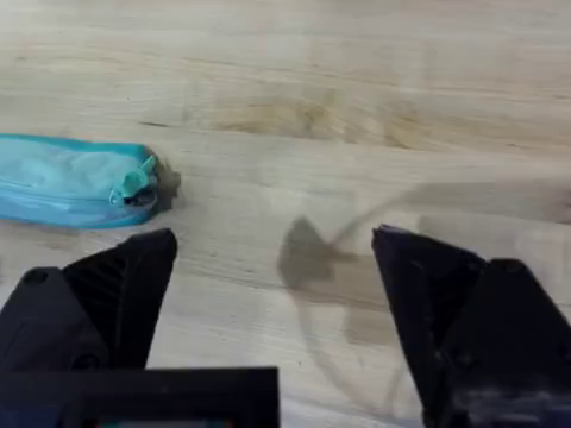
point (238, 156) depth (from camera) - 39.3 cm
dist point (263, 245) to point (10, 252) - 27.3 cm
point (10, 252) distance from viewpoint - 44.4 cm
